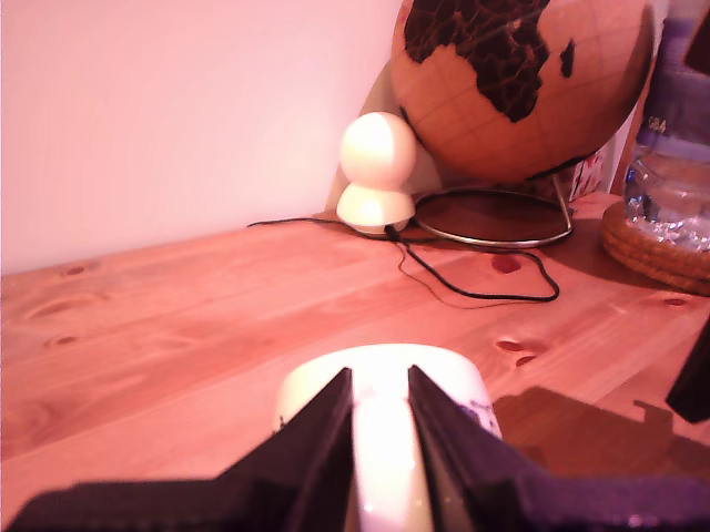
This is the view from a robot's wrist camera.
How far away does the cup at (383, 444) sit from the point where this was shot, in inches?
4.2 in
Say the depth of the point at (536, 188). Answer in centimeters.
64.1 cm
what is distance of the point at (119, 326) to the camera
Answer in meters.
0.341 m
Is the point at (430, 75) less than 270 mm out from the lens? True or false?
false
